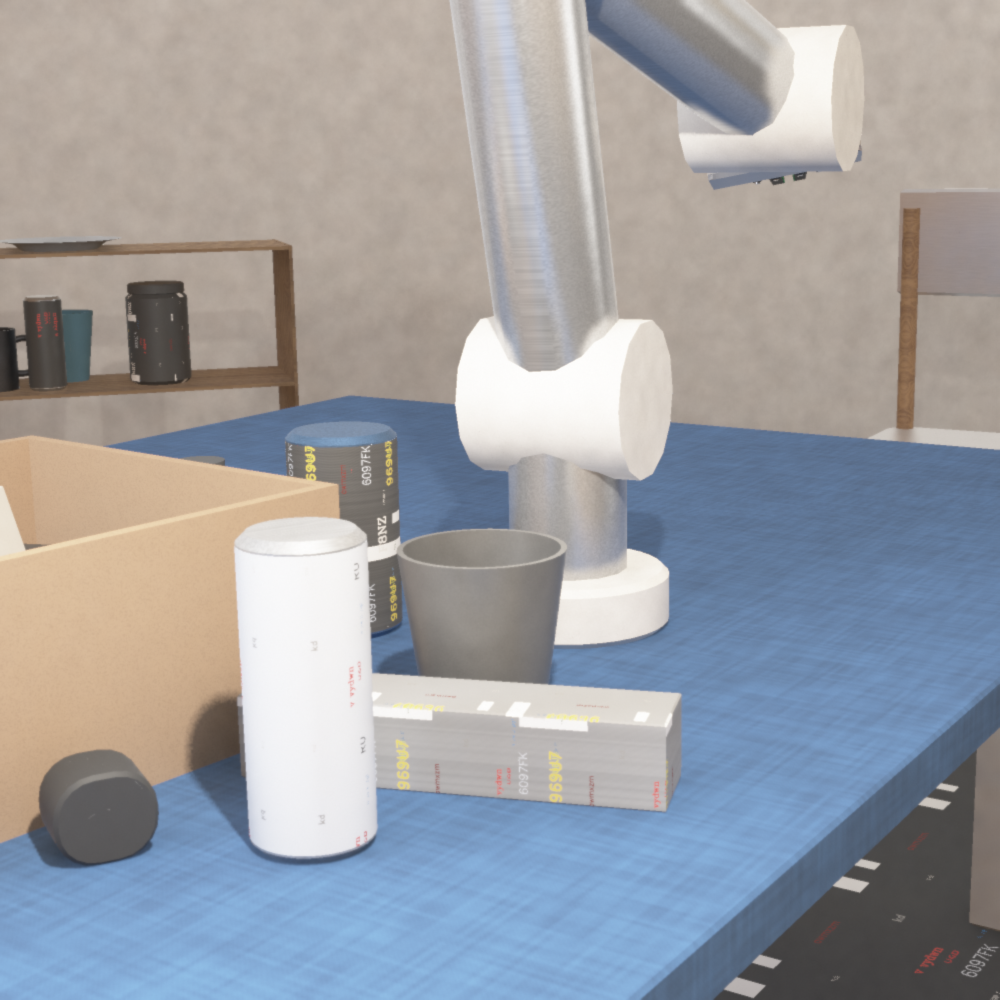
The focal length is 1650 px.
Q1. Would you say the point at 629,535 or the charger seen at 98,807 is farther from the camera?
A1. point at 629,535

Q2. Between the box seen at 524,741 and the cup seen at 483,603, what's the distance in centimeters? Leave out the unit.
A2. 8.1

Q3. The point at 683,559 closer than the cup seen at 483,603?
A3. no

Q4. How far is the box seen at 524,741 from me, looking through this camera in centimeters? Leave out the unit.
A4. 72.3

